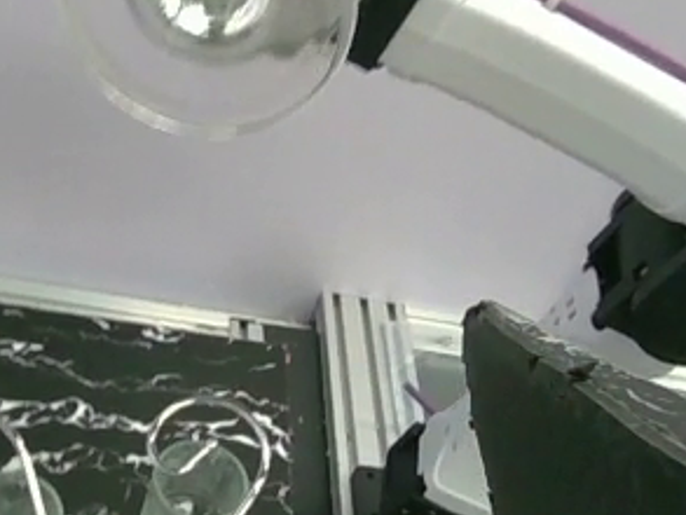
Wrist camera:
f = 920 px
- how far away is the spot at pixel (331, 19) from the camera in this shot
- 16.6 centimetres
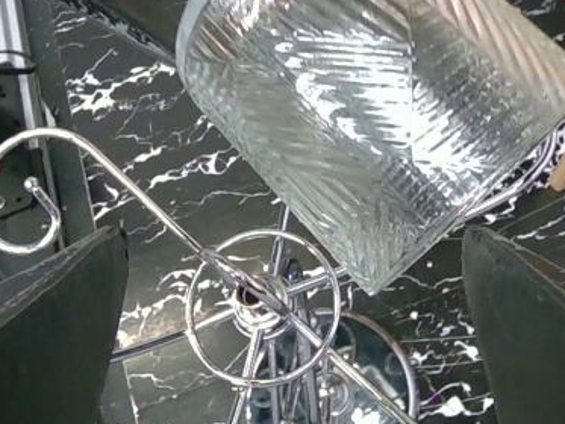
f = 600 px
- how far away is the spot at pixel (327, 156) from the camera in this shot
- 11.3 centimetres
